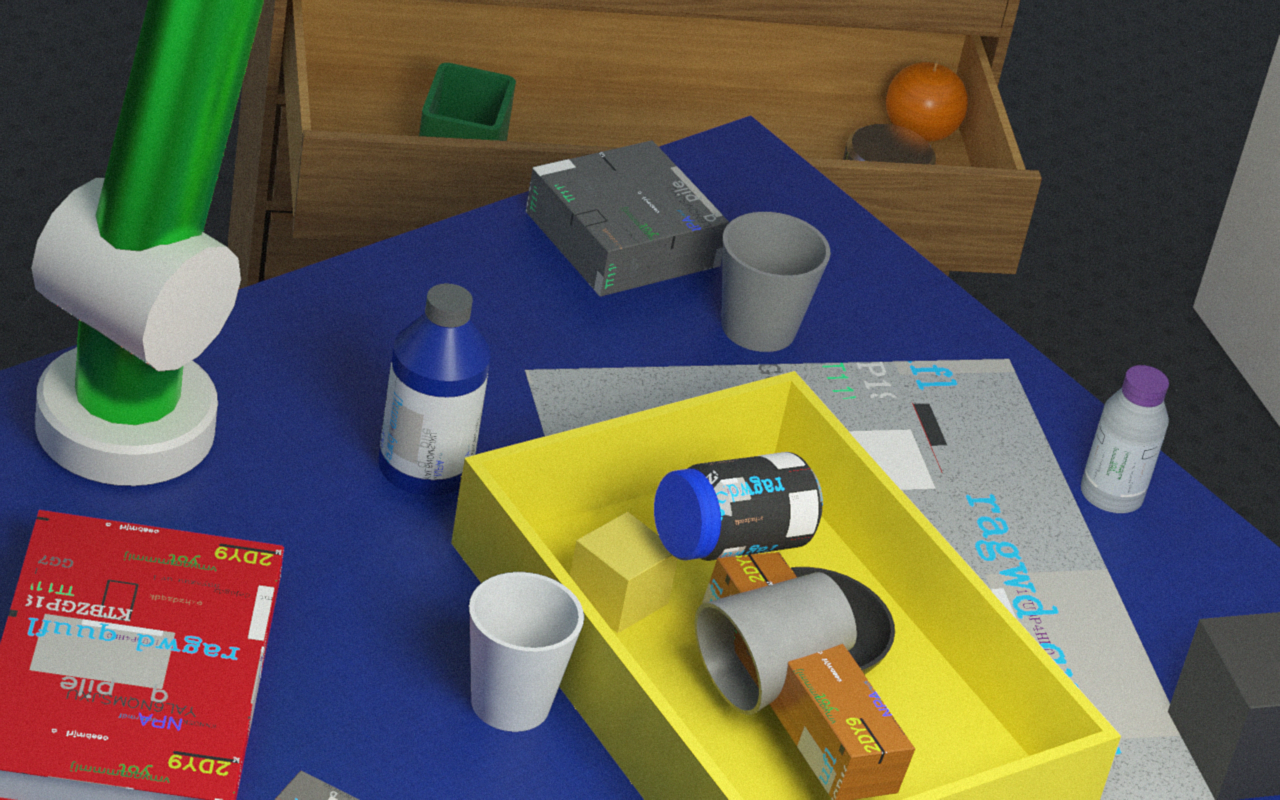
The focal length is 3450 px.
Input: Which is the far one, pixel x=788, y=115 or the box at pixel x=626, y=217?
Output: pixel x=788, y=115
Input: Give me the direct distance from the cup at pixel x=520, y=647 to the box at pixel x=626, y=217. [meters] Digits only.
Output: 0.52
Input: 5 m: is pixel x=1058, y=649 farther than that from the camera? Answer yes or no.
Output: No.
